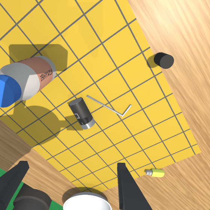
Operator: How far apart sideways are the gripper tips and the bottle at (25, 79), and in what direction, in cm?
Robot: Maybe 5.8 centimetres left.
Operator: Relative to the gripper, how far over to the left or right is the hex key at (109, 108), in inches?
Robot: Around 1.3 inches right.
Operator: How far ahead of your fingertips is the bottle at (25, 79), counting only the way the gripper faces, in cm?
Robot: The bottle at (25, 79) is 5.9 centimetres ahead.
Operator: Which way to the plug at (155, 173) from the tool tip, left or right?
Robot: Right, judging by the image.
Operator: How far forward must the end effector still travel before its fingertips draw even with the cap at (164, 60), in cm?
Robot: Close to 11.1 centimetres.
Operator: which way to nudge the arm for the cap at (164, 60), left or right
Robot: The answer is right.
